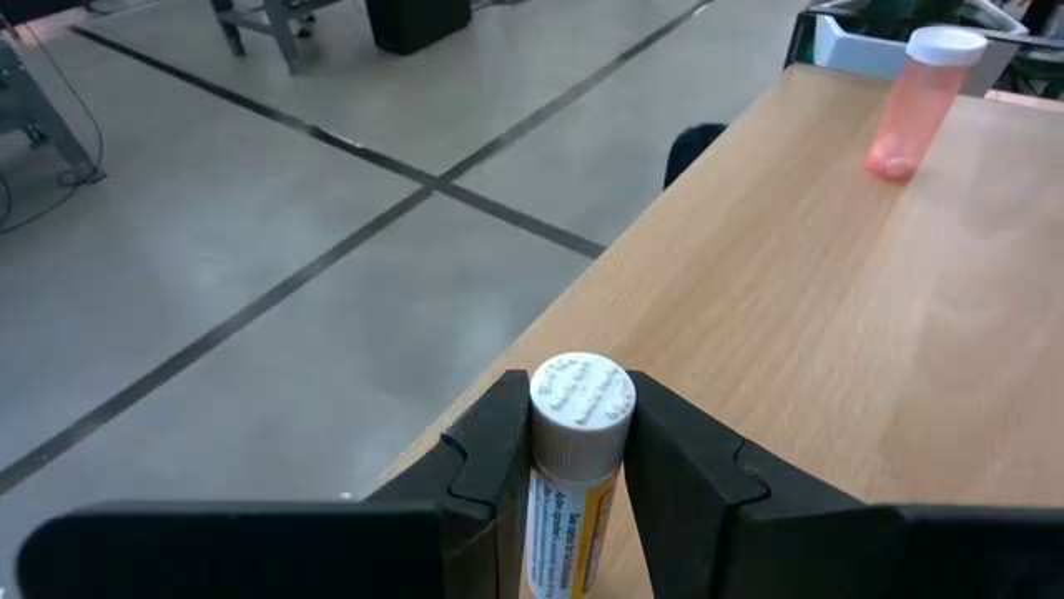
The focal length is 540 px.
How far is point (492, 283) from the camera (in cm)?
166.7
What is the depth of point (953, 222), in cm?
22.9
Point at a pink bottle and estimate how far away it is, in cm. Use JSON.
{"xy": [943, 49], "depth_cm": 21.9}
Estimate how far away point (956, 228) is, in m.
0.226
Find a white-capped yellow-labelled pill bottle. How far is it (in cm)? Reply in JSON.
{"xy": [582, 385], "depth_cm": 9.4}
